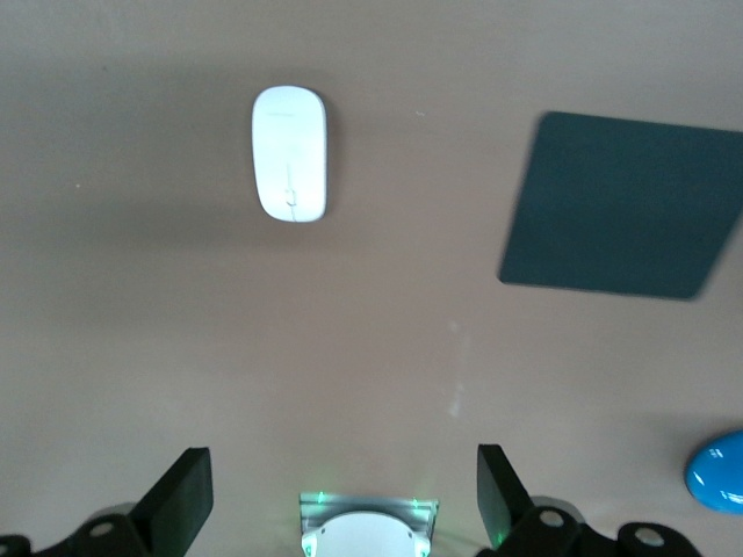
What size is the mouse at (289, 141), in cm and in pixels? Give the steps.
Actual size ≈ 11.3 cm
Edge pixels: (289, 85), (289, 221)
Size in the image = 221 − 85 = 136 px
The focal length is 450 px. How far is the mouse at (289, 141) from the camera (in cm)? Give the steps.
Distance from the camera = focal length × actual size ÷ size in the image = 450 × 11.3 ÷ 136 = 37.4 cm
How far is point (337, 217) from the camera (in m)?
0.415
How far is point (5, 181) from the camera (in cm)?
40.2
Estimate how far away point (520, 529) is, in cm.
10.1
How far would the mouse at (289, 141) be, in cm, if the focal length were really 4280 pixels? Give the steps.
Distance from the camera = focal length × actual size ÷ size in the image = 4280 × 11.3 ÷ 136 = 355.6 cm
